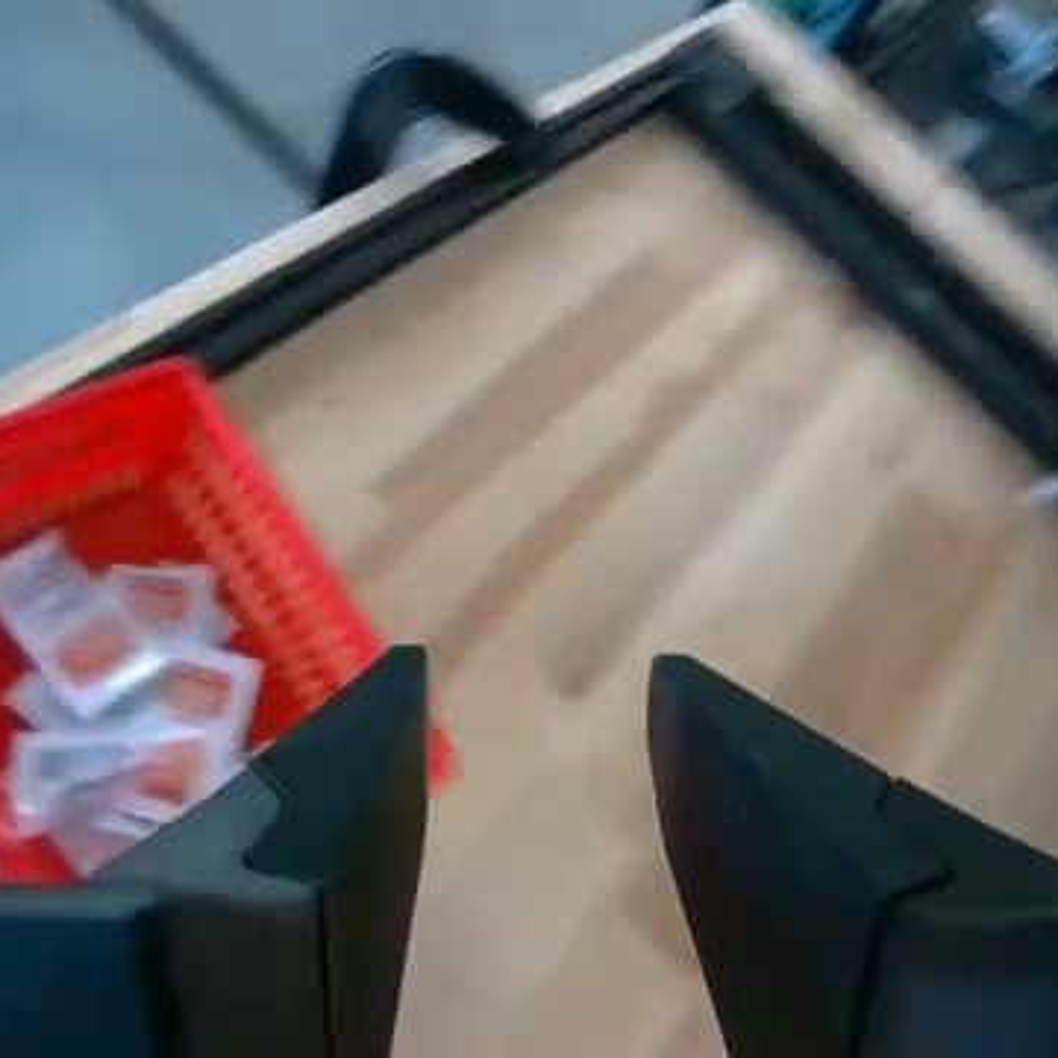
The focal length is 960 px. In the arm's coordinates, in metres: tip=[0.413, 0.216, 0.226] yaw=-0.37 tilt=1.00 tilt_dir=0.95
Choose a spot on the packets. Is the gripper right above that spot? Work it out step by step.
Packets: pixel (113, 683)
Going straight down, the gripper lands at: (246, 992)
Offset right in the picture ≈ -0.054 m
Offset up in the picture ≈ 0.077 m
Picture right, in the arm's axes = (cos(yaw), sin(yaw)) = (cos(-0.37), sin(-0.37)) = (0.932, -0.362)
Picture up, in the arm's axes = (-sin(yaw), cos(yaw)) = (0.362, 0.932)
Move = offset right × picture right + offset up × picture up = -0.054 × (0.932, -0.362) + 0.077 × (0.362, 0.932) = (-0.022, 0.091) m
Target = tip + move = (0.413, 0.216) + (-0.022, 0.091) = (0.391, 0.307) m
Distance to move = √((-0.022)² + 0.091²) = 0.094 m
Lined up (within 0.02 m)? 0.094 ≥ 0.02, so no
